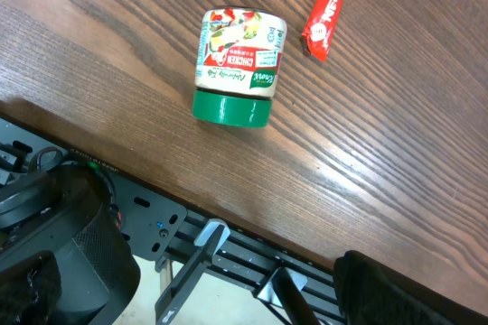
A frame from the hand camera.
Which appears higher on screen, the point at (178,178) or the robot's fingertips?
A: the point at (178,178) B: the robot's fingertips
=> A
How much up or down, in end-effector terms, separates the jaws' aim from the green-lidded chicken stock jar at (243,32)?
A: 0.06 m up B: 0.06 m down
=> A
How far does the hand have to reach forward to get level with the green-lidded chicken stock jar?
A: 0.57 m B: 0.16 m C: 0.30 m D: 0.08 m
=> B
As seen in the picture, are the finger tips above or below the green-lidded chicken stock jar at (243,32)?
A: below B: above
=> A
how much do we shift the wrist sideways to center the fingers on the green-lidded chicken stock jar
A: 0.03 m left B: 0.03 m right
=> B
